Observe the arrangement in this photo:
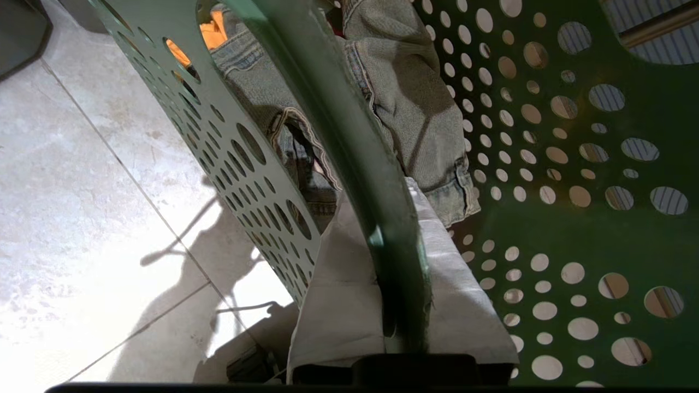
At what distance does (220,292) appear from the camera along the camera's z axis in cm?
58.2

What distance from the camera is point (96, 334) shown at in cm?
52.2

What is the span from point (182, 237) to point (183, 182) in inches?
3.44

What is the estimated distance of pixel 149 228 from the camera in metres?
0.55

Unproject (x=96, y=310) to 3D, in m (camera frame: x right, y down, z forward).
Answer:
(-0.373, 0.163, 0.521)

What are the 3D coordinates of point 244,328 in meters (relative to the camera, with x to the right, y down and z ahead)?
(-0.175, 0.213, 0.591)

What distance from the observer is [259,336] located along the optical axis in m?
0.60

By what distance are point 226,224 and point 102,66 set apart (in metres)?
0.29

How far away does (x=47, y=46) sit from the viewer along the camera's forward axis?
0.49m

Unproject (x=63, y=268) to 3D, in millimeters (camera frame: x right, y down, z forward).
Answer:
(-409, 97, 505)

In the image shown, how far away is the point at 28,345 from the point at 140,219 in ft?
0.72

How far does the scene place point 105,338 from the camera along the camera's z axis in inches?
20.71

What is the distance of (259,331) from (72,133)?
0.41 meters

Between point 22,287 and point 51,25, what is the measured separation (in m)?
0.36

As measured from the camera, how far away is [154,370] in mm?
545

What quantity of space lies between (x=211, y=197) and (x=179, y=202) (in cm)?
4.7

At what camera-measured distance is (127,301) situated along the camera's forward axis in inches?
21.06

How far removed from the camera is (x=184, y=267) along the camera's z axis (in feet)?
1.85
